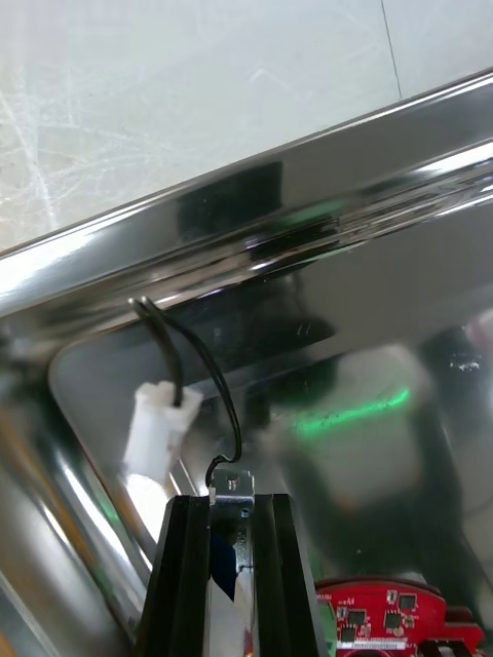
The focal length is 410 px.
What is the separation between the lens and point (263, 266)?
11.0cm

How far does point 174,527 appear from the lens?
9.3 centimetres

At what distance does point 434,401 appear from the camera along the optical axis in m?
0.124

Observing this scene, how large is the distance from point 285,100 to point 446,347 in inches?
3.24

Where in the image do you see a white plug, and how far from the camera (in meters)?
(158, 431), 0.125 meters

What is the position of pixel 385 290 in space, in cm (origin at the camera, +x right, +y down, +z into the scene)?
(4.2, -0.8, 11.3)

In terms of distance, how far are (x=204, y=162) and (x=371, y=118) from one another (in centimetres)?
4.5

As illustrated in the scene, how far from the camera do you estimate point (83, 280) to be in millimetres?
81

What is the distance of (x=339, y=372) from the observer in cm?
12.0

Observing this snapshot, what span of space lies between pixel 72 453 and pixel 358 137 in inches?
4.66

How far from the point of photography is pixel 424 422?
0.414 ft

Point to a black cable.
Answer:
(215, 370)

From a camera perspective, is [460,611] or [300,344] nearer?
[300,344]

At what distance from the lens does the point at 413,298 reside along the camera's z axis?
0.114 meters

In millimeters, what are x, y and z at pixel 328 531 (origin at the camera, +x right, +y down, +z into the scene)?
(32, 74, 139)

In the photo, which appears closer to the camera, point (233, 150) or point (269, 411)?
point (233, 150)

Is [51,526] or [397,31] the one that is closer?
[397,31]

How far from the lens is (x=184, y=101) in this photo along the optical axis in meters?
0.099

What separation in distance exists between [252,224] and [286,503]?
0.067 metres

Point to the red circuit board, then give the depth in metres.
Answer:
[396, 617], 0.146 metres
